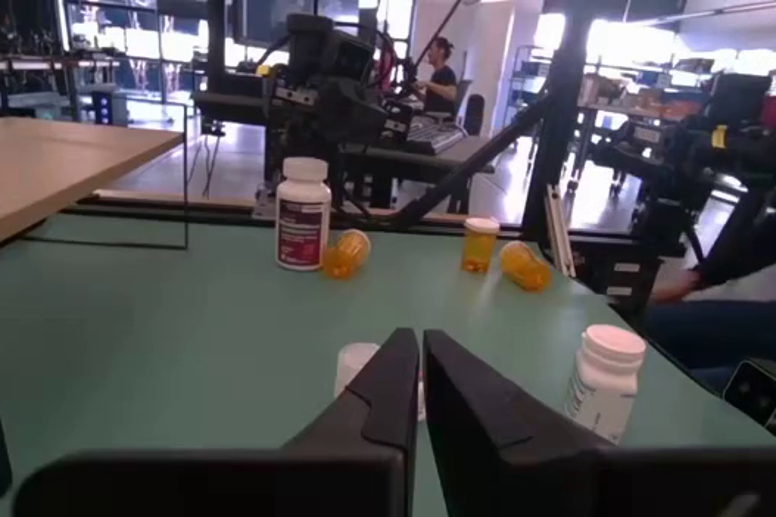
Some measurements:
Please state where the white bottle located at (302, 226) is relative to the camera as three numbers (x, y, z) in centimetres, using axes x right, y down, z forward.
(-8.7, -5.1, 56.3)

